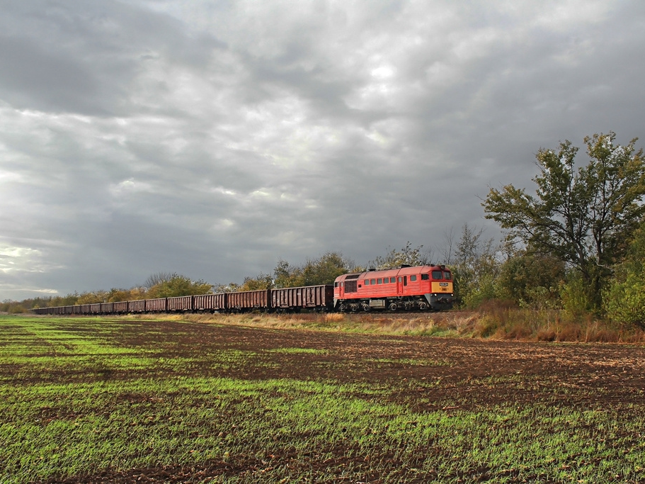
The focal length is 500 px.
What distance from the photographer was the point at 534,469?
4036mm

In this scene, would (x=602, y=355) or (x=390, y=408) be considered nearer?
(x=390, y=408)

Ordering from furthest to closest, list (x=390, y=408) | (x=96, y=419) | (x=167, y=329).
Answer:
(x=167, y=329), (x=390, y=408), (x=96, y=419)

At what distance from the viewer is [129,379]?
7596 millimetres

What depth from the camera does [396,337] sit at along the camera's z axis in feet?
70.1

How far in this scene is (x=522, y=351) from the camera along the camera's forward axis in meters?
14.6

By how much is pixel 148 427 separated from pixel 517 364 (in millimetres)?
8701

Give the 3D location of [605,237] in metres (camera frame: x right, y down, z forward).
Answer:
(12.67, -0.18, 22.51)

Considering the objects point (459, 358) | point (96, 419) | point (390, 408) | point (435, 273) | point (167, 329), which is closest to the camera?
point (96, 419)

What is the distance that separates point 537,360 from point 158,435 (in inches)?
392

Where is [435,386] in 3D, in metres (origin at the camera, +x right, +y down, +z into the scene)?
(1.75, 2.25, 7.76)

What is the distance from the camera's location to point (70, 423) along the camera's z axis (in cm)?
483

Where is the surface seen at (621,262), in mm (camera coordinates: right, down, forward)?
(13027, 900, 21890)

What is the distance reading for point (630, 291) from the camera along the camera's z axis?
1830cm

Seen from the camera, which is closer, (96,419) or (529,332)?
(96,419)

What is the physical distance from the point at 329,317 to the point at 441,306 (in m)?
9.20

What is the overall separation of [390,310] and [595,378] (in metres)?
29.3

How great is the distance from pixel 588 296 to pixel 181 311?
169 feet

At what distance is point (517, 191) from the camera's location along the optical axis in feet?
79.1

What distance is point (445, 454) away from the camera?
14.2ft

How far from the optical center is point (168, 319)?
4770 cm

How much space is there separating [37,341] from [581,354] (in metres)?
15.6

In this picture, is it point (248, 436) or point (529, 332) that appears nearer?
point (248, 436)
